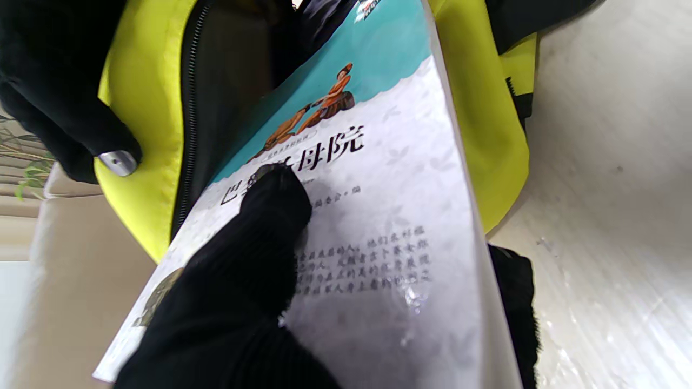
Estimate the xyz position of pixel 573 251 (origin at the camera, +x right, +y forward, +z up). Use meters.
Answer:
(0.123, 0.149, -0.026)

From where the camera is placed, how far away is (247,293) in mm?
68

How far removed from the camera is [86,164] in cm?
18.0

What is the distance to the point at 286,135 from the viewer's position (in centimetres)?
15.0

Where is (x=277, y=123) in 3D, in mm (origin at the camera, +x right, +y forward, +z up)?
(-31, 164, 43)

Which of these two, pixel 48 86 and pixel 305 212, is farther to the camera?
pixel 48 86

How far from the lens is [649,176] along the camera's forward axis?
0.124 m

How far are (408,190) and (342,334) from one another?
4.4 centimetres

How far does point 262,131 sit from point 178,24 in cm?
7.0

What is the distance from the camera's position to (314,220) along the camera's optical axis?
0.102 metres

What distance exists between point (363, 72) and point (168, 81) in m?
0.107

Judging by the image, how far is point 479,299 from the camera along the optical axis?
6.3cm

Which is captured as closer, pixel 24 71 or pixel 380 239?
pixel 380 239

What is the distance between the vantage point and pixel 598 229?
14.0 cm

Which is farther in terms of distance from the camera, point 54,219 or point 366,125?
point 54,219

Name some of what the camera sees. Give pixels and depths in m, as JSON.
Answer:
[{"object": "zipper", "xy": [188, 107], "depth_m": 0.166}]

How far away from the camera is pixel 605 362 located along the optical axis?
13.8 centimetres

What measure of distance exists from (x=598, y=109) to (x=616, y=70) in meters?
0.017
